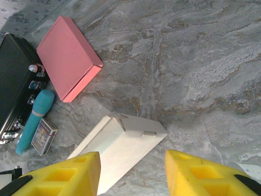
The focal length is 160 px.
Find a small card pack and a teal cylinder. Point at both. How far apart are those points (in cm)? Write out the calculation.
Small card pack: at (44, 136), depth ≈ 43.9 cm
Teal cylinder: at (35, 120), depth ≈ 44.4 cm
Gap in the image plane ≈ 5.2 cm
Depth gap = 44.4 - 43.9 = 0.5 cm
Total distance = √(gap in the image plane² + depth gap²) = √(5.2² + 0.5²) = 5.2 cm
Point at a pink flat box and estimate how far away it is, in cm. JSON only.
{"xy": [67, 57], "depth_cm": 40.0}
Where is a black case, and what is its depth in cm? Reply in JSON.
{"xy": [12, 81], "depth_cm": 44.7}
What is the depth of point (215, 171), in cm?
6.6
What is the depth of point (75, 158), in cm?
8.1
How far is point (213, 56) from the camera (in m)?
0.273
